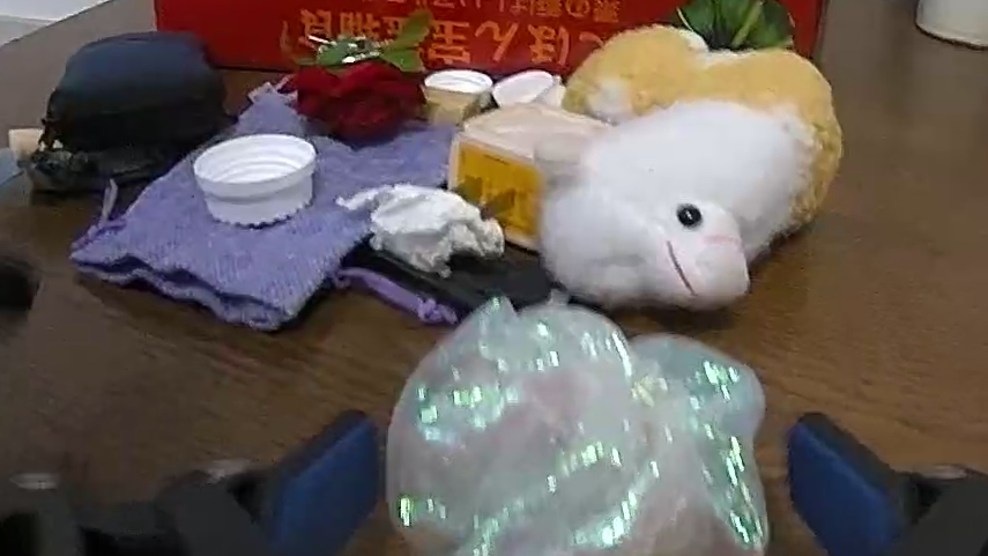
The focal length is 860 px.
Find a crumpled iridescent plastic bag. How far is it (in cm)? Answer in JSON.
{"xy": [578, 460], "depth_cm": 12.3}
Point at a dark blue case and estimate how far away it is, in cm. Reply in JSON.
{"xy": [133, 88], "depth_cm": 27.5}
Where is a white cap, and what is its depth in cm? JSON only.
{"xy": [254, 177], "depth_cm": 25.8}
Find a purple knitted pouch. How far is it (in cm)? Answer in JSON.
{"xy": [249, 246], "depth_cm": 24.6}
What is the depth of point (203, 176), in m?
0.257
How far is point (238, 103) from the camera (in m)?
0.368
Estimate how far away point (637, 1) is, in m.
0.365
